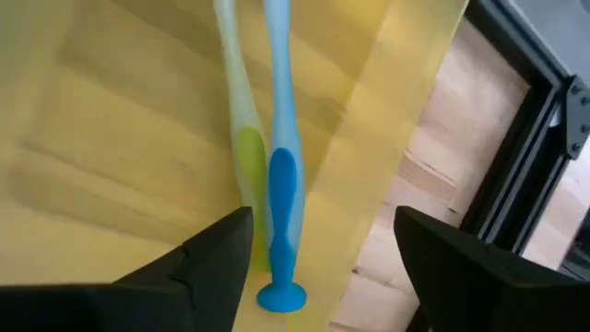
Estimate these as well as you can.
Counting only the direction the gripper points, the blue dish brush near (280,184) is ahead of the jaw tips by 58 mm.
